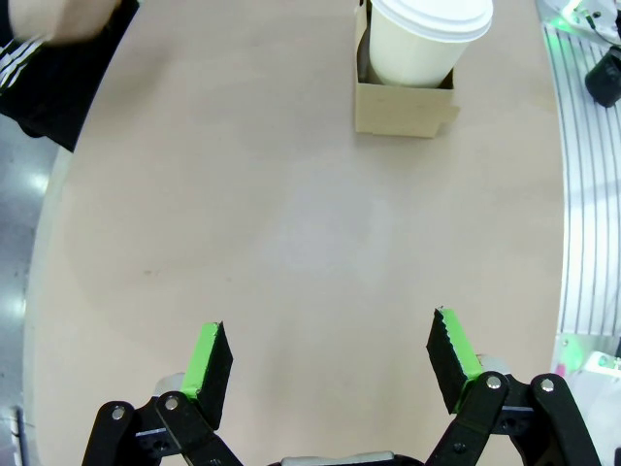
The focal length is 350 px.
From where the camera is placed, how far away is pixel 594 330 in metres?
0.410

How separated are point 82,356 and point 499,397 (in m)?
0.430

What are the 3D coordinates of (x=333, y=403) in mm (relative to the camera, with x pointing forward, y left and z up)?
(309, -22, -157)

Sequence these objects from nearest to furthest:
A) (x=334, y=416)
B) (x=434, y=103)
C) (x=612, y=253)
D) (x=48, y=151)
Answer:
(x=434, y=103)
(x=334, y=416)
(x=612, y=253)
(x=48, y=151)

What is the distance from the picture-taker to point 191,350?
13.10 inches

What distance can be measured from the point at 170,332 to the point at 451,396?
305 mm

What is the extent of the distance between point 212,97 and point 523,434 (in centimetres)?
41.4

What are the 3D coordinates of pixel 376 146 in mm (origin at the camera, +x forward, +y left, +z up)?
(348, -68, 94)

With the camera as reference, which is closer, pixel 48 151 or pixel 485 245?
pixel 485 245

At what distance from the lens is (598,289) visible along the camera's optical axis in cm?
42.3

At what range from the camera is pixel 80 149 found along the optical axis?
1.292ft

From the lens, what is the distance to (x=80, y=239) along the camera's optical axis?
370 millimetres

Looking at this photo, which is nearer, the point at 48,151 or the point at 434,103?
the point at 434,103

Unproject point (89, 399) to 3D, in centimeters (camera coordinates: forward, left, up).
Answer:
(33.5, 26.7, -19.5)

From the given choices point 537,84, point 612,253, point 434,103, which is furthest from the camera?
point 612,253

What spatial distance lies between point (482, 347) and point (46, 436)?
0.564 metres

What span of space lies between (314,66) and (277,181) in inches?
5.73

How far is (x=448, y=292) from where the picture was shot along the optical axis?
315 mm

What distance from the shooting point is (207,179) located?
0.362 m

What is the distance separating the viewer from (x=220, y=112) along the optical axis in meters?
0.375

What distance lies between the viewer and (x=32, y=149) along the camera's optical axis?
4.865 ft

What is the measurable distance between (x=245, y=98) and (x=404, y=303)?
27.8cm

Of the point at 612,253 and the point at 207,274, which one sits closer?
the point at 207,274
